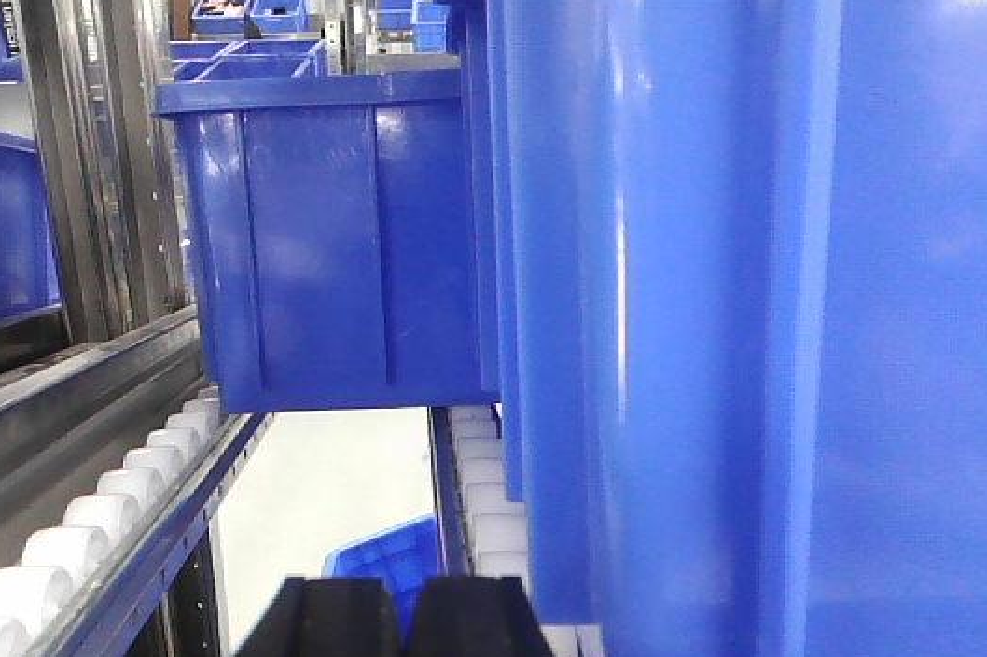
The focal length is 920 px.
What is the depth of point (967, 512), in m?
0.169
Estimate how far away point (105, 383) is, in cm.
63.9
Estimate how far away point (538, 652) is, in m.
0.093
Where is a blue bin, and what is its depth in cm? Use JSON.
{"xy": [329, 187], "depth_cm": 50.2}
